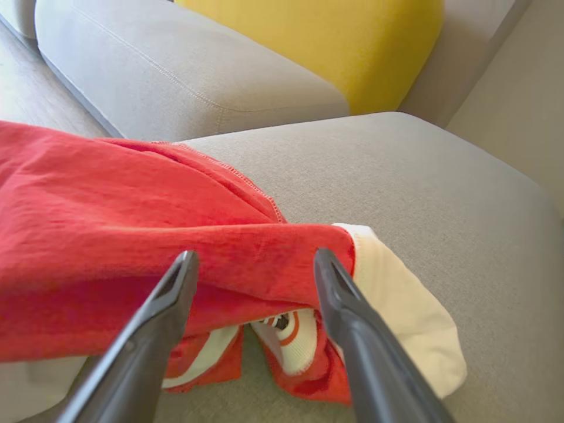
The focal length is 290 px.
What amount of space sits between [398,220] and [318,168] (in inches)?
3.39

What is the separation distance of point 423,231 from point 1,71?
1371mm

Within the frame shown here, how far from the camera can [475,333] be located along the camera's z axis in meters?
0.201

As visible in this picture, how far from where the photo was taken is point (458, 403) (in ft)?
0.528

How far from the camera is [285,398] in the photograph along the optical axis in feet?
0.461

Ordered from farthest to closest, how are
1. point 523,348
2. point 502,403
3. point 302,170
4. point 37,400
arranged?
point 302,170 > point 523,348 > point 502,403 > point 37,400

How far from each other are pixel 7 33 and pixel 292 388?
1768 mm

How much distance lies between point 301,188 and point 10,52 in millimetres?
1448

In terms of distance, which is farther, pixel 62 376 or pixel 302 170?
pixel 302 170

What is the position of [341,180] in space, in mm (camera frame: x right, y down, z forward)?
(56, -29, 285)

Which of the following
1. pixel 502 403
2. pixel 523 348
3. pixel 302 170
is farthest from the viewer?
pixel 302 170

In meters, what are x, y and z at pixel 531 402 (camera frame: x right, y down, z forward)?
(0.146, 0.112, 0.177)

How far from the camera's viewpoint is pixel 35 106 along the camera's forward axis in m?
0.821

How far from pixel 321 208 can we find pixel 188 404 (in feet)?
0.542

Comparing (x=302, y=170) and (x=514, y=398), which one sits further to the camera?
(x=302, y=170)

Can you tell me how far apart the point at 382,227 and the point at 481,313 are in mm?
89

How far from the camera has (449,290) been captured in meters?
0.222

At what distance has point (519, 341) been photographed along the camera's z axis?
0.689ft

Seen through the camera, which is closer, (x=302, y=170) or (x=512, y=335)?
(x=512, y=335)

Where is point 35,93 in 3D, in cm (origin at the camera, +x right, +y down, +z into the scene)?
(-81.8, -39.6, 86.9)

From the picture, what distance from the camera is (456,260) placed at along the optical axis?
0.252 m

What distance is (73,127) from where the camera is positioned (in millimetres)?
799

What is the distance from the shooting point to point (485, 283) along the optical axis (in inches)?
9.59
